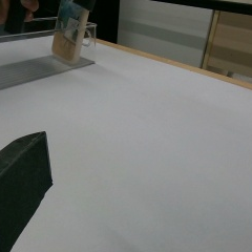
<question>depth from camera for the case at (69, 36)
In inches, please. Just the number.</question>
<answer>15.6</answer>
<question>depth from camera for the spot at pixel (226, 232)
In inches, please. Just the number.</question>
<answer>6.5</answer>
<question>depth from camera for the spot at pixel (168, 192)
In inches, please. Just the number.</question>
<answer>7.7</answer>
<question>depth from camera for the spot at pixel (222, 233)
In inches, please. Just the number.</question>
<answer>6.4</answer>
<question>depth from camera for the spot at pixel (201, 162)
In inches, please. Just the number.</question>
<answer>9.0</answer>
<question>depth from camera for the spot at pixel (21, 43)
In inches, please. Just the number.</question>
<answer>13.6</answer>
